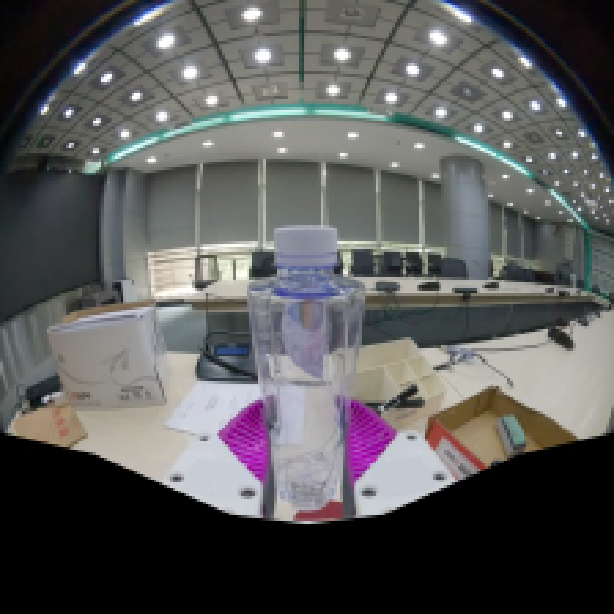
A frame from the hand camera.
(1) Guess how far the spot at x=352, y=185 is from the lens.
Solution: ~5.02 meters
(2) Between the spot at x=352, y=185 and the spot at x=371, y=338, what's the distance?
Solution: ~4.20 meters
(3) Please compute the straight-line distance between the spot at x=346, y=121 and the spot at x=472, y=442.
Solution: ~3.92 meters
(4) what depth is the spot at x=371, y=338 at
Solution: ~2.25 meters
